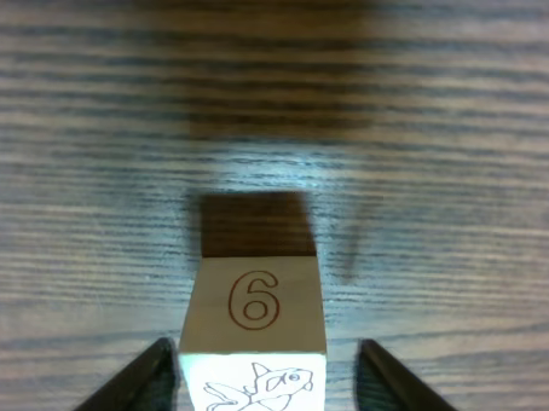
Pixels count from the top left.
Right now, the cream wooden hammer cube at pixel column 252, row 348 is 1.7 cm from the gripper tips.
